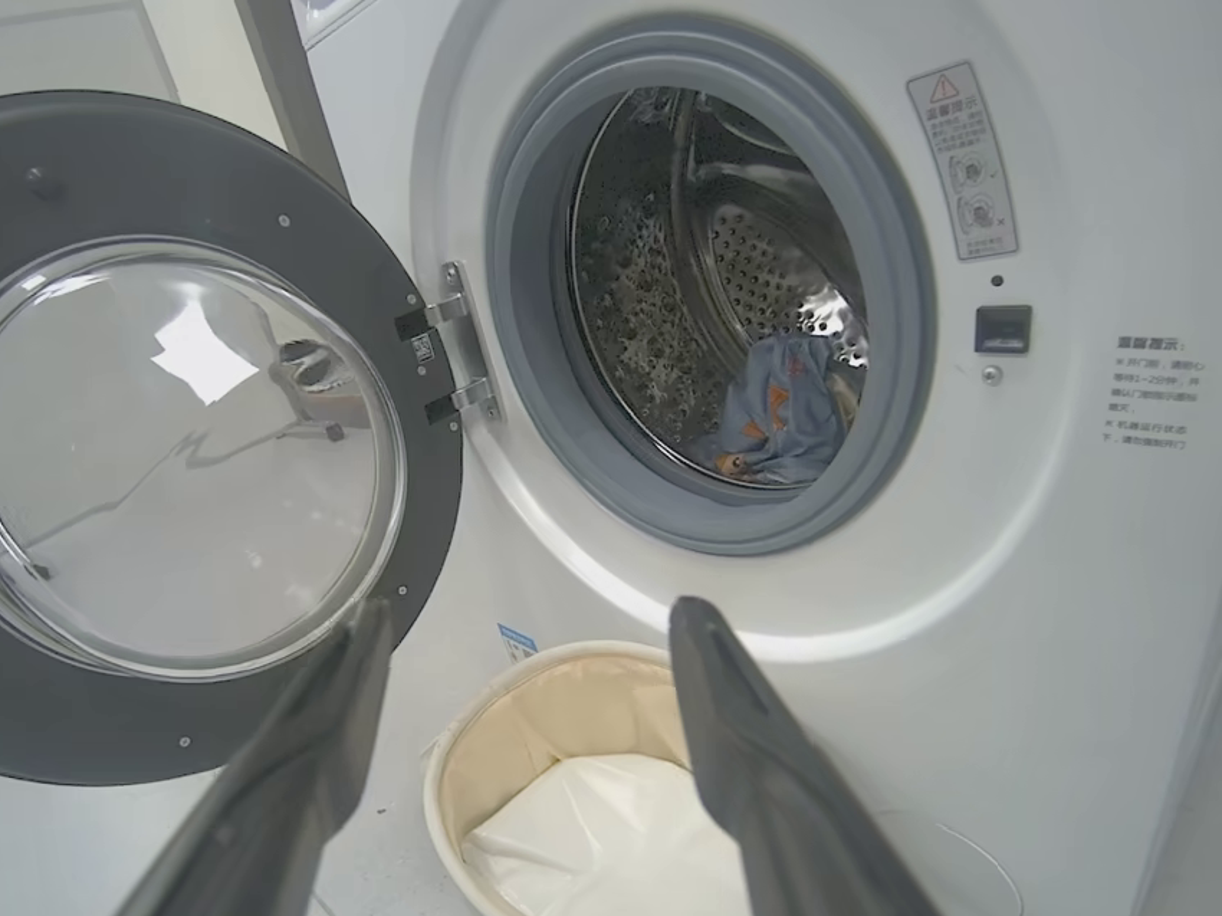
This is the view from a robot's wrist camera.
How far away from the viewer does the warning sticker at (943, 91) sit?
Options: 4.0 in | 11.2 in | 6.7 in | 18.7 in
11.2 in
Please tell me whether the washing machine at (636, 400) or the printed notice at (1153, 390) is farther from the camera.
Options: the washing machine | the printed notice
the washing machine
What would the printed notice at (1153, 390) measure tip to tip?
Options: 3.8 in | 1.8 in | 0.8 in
1.8 in
